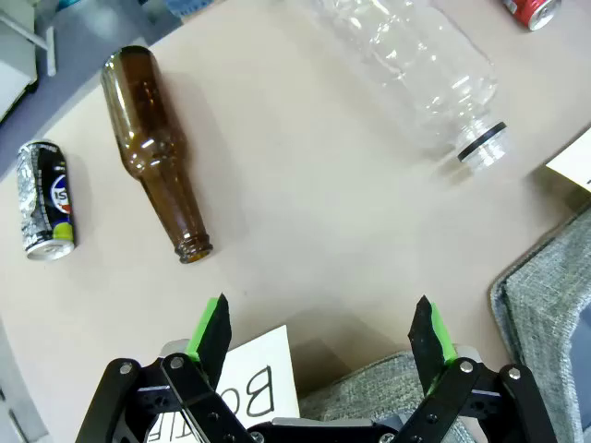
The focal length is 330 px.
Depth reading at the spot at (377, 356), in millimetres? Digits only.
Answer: 229
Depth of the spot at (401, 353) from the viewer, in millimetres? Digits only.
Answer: 222
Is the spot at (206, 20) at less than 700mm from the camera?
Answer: yes
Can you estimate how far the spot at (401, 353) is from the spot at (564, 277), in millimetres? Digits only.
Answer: 126
